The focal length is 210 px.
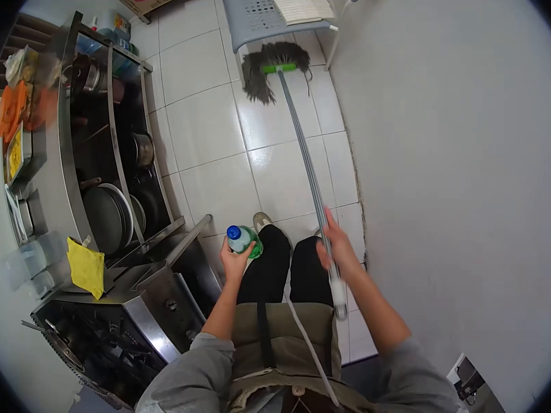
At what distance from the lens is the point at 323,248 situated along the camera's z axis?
0.418m

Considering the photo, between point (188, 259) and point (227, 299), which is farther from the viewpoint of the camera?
point (188, 259)

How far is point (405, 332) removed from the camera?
0.975 ft

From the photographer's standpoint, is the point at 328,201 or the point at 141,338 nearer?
the point at 141,338

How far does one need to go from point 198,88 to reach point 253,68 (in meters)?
0.322

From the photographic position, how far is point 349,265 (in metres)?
0.370

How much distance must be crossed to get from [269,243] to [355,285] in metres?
0.653

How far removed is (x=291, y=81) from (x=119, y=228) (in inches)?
40.49

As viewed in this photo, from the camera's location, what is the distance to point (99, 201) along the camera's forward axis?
589 millimetres

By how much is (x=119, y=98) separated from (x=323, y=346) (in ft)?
4.421

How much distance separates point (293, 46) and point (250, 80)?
31.5 centimetres

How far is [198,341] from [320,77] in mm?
1214

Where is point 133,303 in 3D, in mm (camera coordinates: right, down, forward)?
(-332, 228, 372)

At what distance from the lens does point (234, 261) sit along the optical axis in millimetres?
526

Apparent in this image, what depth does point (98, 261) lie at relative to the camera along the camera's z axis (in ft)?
1.304

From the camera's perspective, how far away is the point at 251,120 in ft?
3.353

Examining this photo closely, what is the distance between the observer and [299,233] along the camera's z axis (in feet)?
3.731

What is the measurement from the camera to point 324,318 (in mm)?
535

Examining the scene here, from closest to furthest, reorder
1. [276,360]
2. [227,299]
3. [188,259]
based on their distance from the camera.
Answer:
[276,360] → [227,299] → [188,259]

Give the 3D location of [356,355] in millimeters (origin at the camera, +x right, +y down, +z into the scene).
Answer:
(730, 1362, 1464)

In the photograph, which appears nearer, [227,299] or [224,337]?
[224,337]

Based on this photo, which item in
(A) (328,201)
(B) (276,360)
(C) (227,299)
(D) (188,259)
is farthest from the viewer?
(A) (328,201)

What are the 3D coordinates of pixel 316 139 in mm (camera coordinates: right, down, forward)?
(215, -353, 1057)
